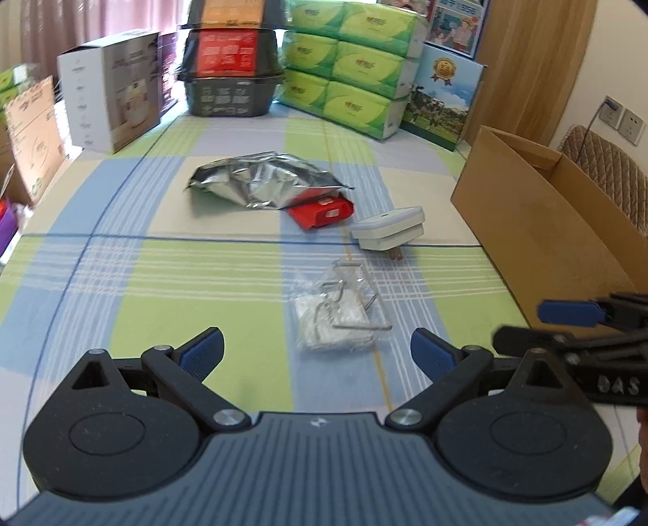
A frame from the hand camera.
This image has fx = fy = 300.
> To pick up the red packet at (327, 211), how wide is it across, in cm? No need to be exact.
3cm.
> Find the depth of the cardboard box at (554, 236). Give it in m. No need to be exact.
0.23m.
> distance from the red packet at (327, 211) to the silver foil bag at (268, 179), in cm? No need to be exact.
7cm.
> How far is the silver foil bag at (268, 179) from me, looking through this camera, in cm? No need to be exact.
31cm.
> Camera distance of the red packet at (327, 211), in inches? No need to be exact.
12in.
